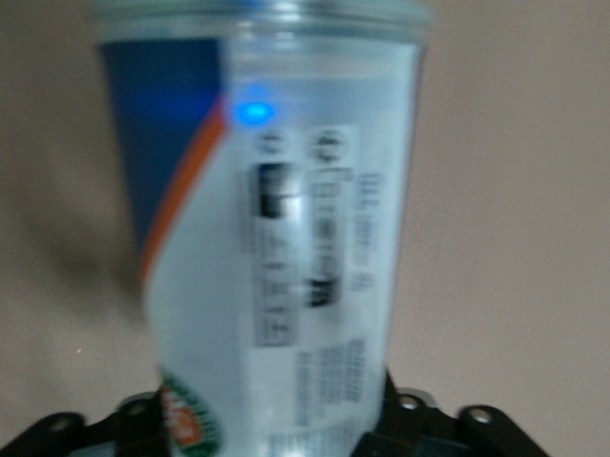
**Question:** How far does the can at (276, 239) lie from the point of view of this shot?
**Answer:** 78 mm.

**Question:** In the gripper's frame, where vertically is the can at (276, 239) compared with the gripper's line of pointing?
**Answer:** 67 mm up.

